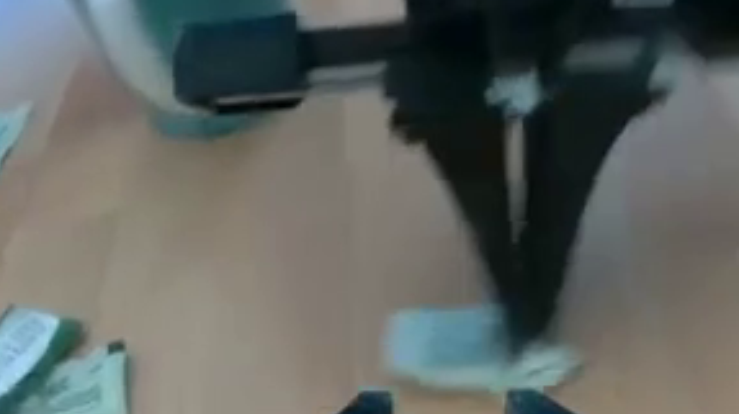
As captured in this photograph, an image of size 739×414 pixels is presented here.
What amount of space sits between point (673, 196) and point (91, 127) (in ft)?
0.848

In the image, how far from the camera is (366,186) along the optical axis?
0.321 metres

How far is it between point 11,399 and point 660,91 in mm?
223

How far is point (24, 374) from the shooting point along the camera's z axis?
274mm

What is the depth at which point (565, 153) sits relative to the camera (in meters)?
0.228

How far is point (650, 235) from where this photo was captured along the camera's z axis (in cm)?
27.5

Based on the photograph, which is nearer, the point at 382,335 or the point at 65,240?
the point at 382,335

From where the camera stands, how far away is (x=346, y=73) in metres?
0.236

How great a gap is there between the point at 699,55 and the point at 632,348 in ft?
0.281

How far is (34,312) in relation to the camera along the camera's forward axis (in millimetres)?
297

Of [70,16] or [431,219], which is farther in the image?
[70,16]

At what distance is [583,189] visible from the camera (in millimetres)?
233

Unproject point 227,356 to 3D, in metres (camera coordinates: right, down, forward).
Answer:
(-0.047, 0.049, 0.270)

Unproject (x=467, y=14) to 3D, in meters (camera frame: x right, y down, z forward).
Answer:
(0.025, -0.049, 0.219)

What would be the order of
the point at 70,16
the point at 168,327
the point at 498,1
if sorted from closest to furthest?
the point at 498,1, the point at 168,327, the point at 70,16

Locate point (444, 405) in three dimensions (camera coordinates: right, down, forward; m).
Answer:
(0.022, 0.058, 0.239)

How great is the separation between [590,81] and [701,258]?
8.0cm

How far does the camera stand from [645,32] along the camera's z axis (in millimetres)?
227

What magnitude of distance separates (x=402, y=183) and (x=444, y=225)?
3.0 centimetres

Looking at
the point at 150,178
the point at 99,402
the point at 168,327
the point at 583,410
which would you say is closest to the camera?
the point at 583,410

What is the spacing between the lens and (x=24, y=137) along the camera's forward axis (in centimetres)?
39.8

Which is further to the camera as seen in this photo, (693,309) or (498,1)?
(693,309)

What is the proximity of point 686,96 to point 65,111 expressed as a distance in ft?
0.922
